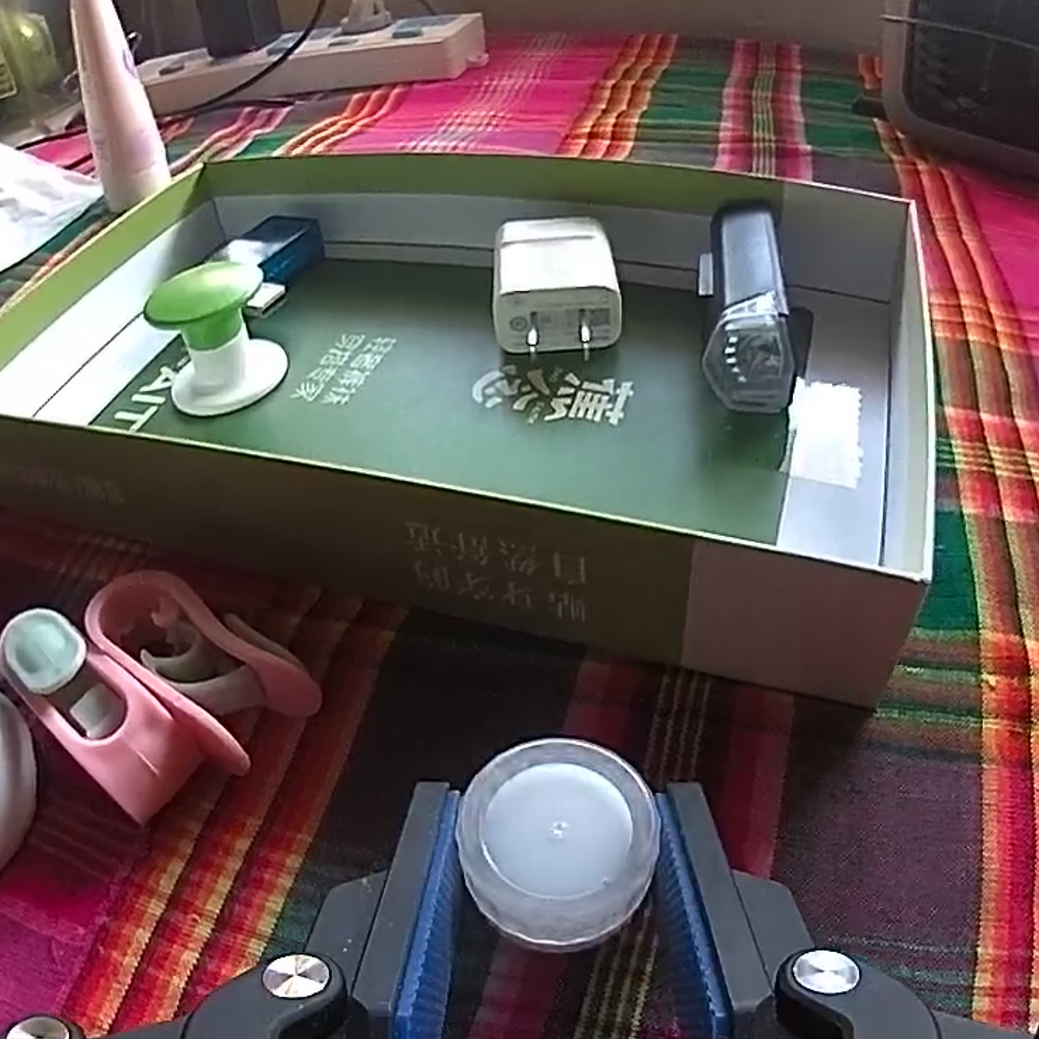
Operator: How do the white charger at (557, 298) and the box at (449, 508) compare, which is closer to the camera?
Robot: box
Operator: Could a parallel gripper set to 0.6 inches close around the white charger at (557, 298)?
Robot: No.
